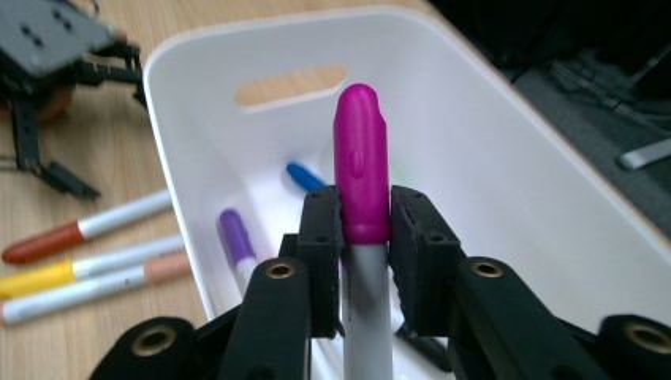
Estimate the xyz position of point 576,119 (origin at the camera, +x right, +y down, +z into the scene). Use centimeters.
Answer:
(108.8, -32.2, 152.8)

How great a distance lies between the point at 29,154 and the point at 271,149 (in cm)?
16.5

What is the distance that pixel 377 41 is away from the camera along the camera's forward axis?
0.235 meters

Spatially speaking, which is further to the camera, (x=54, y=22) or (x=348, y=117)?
(x=54, y=22)

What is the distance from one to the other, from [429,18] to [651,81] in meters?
1.842

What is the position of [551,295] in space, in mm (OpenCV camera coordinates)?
(132, 63, 207)

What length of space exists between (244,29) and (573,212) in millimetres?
202

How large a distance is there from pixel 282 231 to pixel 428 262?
0.218 metres

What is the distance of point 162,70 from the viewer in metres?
0.168

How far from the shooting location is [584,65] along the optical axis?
1.777 meters

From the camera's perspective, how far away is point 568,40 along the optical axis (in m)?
1.589

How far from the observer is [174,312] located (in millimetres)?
241

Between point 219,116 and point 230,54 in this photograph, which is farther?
point 219,116

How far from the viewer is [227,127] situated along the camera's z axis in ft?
0.780

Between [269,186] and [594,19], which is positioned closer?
[269,186]

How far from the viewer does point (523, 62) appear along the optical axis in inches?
61.44

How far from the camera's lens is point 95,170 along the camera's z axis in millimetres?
292
